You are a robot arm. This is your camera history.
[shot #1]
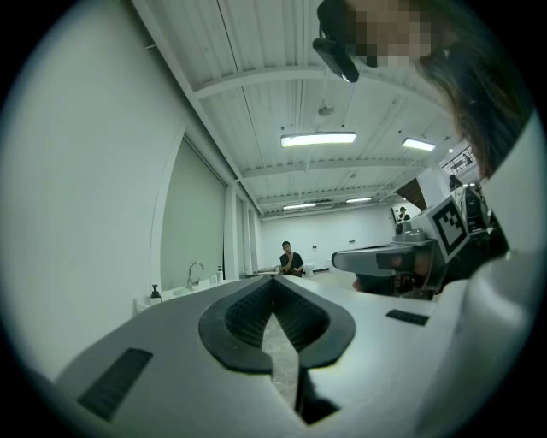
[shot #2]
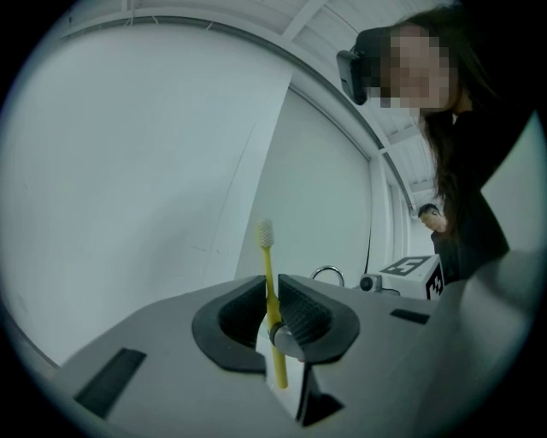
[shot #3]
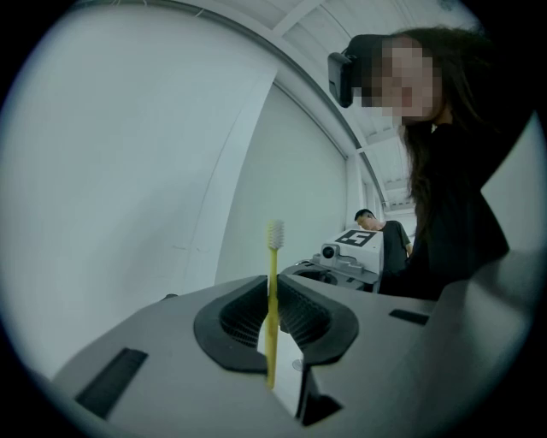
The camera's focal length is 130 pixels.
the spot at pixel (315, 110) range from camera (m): 1.13
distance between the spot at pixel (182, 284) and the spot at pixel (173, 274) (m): 0.04
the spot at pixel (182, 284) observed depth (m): 0.32
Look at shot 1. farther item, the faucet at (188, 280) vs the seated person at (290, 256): seated person
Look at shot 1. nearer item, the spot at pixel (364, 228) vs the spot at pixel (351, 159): spot at pixel (351, 159)
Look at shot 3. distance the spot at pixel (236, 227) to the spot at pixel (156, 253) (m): 0.37
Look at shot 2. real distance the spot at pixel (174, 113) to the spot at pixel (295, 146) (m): 0.73
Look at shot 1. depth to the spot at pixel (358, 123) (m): 1.58
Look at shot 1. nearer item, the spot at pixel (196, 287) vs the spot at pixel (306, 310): spot at pixel (306, 310)
